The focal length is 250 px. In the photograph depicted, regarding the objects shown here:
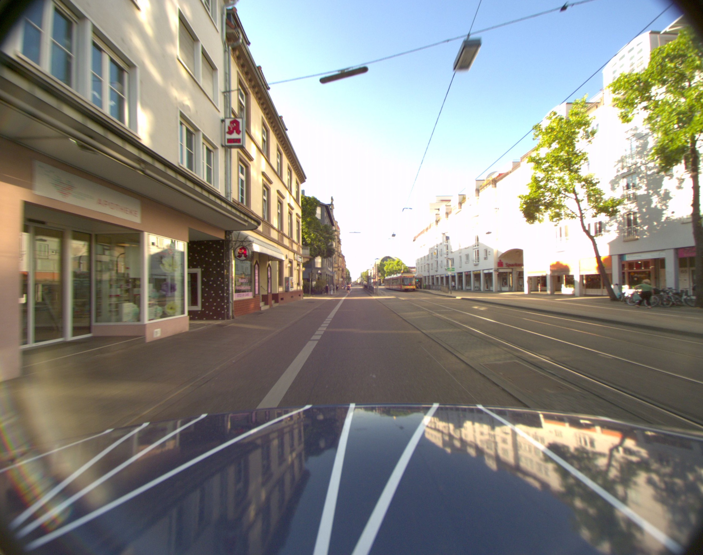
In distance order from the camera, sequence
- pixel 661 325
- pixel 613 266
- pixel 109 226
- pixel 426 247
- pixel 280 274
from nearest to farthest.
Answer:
pixel 109 226
pixel 661 325
pixel 280 274
pixel 613 266
pixel 426 247

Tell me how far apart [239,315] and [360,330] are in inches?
216

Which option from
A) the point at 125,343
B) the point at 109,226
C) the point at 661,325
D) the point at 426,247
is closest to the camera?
the point at 109,226

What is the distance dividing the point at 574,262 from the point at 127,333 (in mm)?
31405

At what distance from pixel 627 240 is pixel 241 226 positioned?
26.5 metres

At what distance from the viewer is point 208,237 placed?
8.67m

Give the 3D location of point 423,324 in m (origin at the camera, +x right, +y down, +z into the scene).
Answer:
(2.79, 1.74, 9.74)

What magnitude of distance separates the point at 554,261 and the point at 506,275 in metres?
15.6

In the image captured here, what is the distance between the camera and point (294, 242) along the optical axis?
20843mm

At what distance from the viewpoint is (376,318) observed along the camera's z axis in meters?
11.8

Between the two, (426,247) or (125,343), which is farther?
(426,247)

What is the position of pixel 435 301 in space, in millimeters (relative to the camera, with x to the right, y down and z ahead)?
(7526, 1963, 22435)

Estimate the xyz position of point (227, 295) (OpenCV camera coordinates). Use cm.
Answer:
(-499, 61, 980)

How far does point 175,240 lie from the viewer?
705cm

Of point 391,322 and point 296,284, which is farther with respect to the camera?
point 296,284

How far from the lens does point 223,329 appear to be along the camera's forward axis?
857 centimetres

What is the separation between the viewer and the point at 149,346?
20.0 ft

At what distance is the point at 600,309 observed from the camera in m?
15.4

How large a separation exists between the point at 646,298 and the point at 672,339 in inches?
394

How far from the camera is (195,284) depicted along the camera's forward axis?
9583mm

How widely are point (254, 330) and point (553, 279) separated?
3414cm

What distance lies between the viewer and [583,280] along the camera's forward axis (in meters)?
26.4

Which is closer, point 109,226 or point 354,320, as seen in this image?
point 109,226
